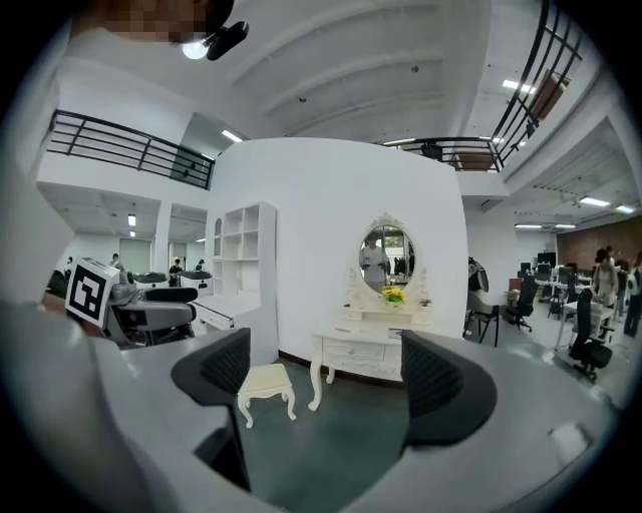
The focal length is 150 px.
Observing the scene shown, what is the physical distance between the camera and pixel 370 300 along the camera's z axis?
119.3 cm

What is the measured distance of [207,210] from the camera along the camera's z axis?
2.766m

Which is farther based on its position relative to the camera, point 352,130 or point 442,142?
point 352,130

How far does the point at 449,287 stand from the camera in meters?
0.960

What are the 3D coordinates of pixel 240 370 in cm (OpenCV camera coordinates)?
(-4.5, 6.5, 6.8)

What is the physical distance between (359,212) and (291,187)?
90.3 cm

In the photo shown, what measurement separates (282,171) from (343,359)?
208.4 cm

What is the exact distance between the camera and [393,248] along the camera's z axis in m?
1.148

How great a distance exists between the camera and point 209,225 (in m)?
2.619

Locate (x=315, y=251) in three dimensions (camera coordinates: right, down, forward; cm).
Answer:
(-4.6, -4.4, 152.8)

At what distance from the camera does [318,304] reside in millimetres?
1506

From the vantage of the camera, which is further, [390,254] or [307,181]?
[307,181]

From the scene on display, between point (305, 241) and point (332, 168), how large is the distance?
82.4 centimetres

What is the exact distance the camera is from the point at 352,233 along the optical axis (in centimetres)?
134.2

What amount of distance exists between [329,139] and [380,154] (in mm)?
648

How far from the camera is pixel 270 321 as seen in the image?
5.362ft

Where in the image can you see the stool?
(266, 387)

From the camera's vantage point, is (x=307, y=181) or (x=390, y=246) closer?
(x=390, y=246)
